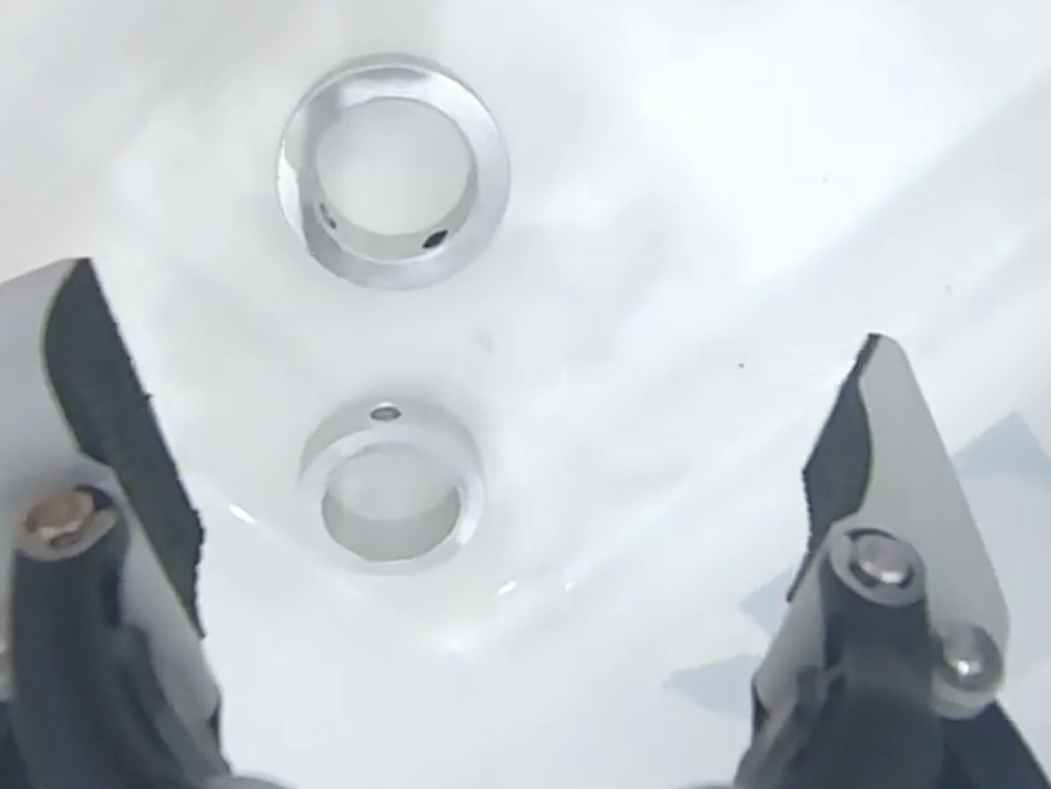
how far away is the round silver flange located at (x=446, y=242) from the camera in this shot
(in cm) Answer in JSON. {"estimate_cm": 18.9}
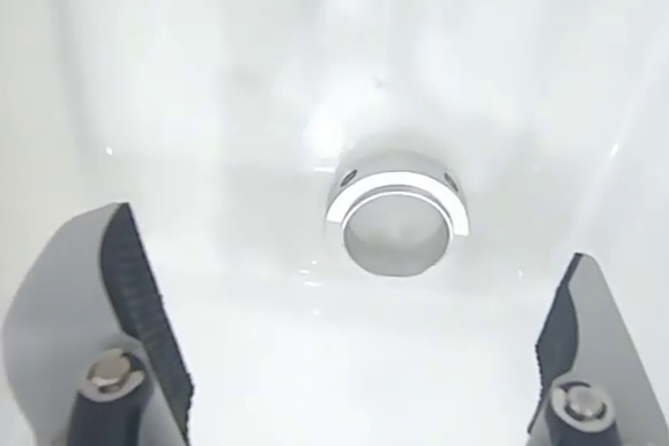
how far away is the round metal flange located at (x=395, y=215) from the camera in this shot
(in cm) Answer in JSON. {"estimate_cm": 19.1}
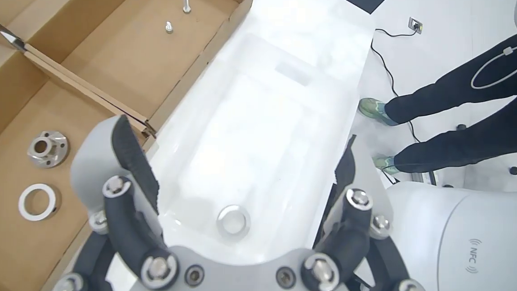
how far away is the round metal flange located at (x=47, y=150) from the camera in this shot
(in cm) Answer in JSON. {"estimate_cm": 28.9}
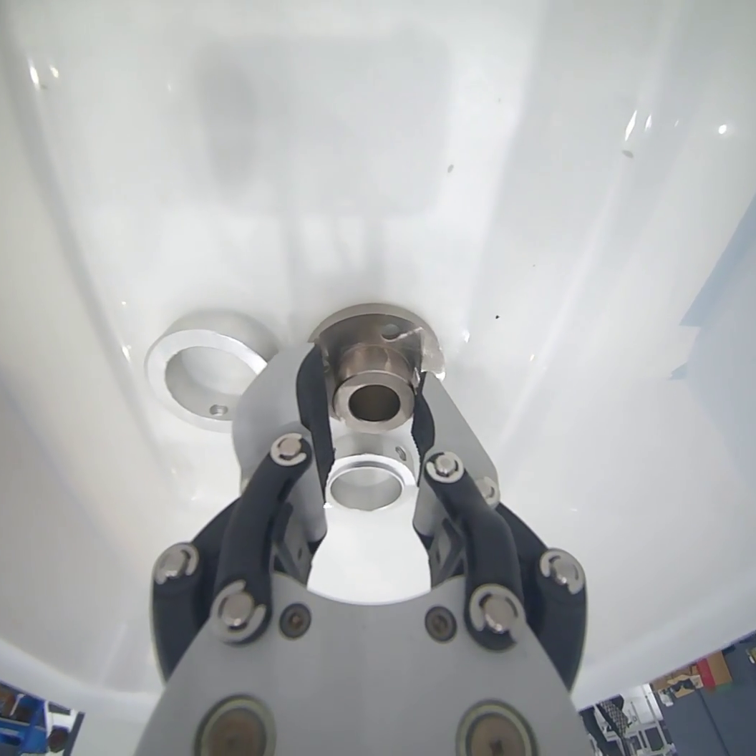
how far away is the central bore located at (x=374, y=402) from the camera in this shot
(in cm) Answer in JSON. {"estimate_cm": 12.9}
